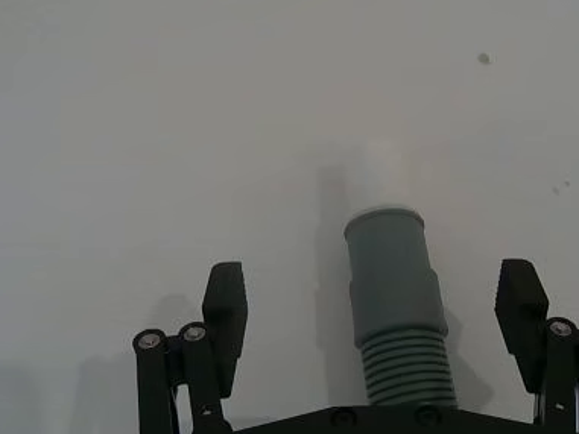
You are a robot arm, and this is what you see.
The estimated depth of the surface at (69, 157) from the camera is 23.7 centimeters.
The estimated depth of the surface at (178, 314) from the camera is 20.1 centimeters.
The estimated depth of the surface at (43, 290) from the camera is 21.0 centimeters.
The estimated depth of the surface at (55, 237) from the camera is 21.9 centimeters.
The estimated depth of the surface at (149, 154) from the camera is 23.5 centimeters.
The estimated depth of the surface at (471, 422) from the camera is 11.2 centimeters.
